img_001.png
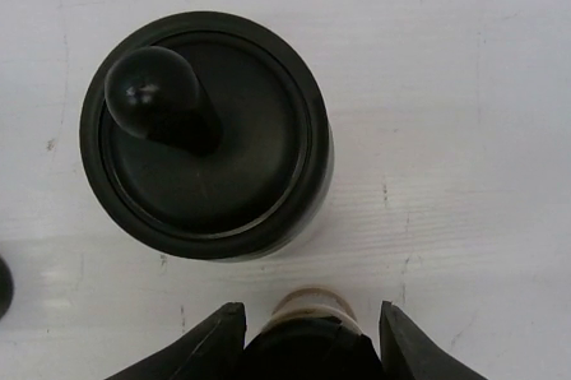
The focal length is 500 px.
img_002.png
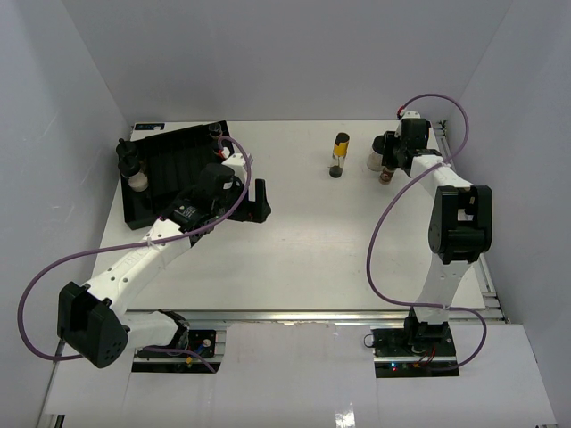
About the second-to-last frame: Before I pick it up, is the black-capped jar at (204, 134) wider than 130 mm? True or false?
false
